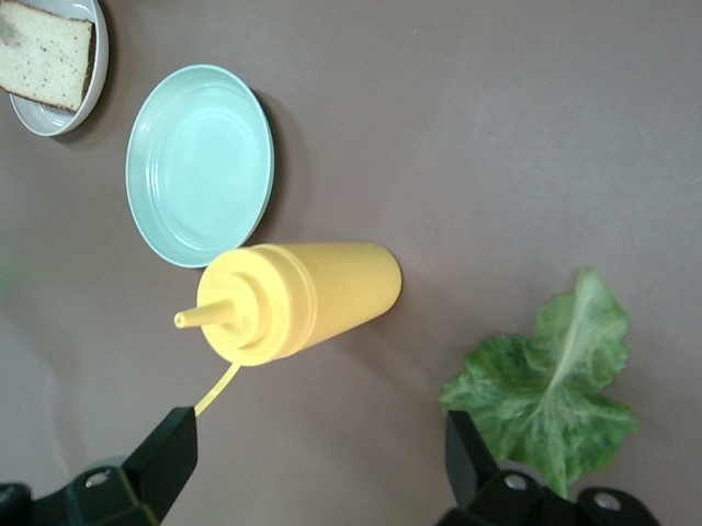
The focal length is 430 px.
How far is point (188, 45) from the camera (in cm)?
44.9
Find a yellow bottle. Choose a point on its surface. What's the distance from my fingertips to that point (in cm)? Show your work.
Where the fingertips would meet: pixel (325, 419), depth ≈ 16.4 cm
Yellow bottle: pixel (271, 300), depth ≈ 20.8 cm
Forward = object depth - fingertip depth = 20.8 - 16.4 = 4.4 cm
Right of the fingertips ≈ -2.9 cm
Down from the fingertips ≈ -4.2 cm
Total distance = √(forward² + right² + down²) = √(4.4² + (-2.9)² + (-4.2)²) = 6.7 cm
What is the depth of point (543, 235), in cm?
30.2
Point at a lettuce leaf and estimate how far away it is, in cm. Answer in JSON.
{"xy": [530, 391], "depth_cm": 29.7}
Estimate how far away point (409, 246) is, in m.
0.347
